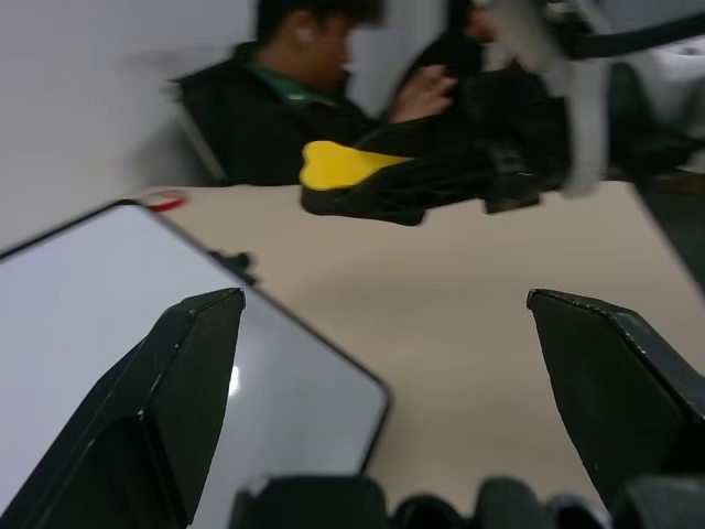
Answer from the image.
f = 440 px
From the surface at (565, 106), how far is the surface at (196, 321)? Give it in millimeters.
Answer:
Approx. 168 mm
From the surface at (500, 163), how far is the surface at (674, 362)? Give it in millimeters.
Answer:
Approx. 131 mm
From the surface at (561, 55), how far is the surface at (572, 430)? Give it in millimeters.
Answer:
Approx. 142 mm
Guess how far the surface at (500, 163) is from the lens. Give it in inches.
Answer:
Approx. 7.2 in
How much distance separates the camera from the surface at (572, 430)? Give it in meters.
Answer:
Approx. 0.085 m
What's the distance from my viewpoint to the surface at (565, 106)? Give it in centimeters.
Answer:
Approx. 17.4 cm
